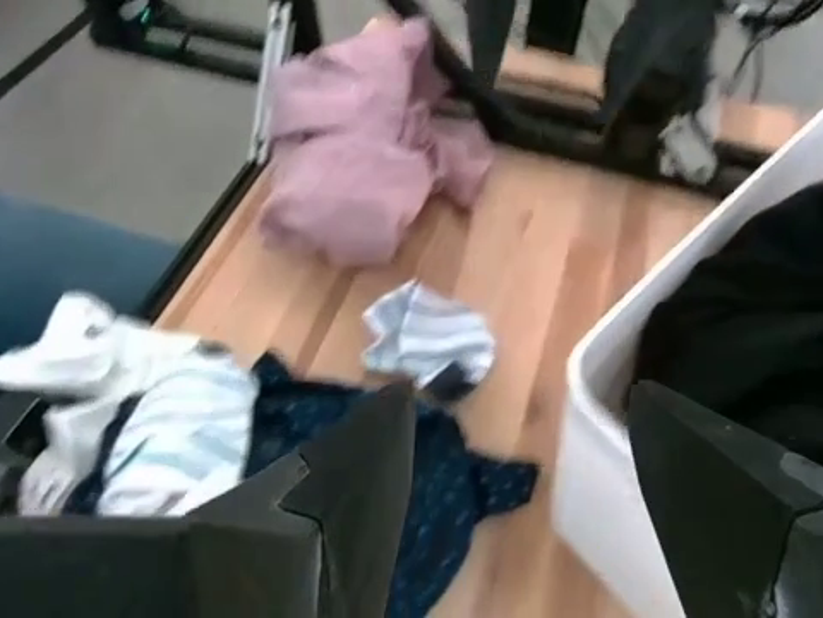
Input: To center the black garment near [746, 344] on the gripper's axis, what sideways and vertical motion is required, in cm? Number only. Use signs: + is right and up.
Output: [+11.4, -4.4]
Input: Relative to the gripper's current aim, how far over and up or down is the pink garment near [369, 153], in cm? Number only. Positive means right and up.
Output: [-8.9, +1.8]
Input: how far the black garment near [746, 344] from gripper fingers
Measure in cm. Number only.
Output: 17.7
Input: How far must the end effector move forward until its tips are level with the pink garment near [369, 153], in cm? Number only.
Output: 36.9
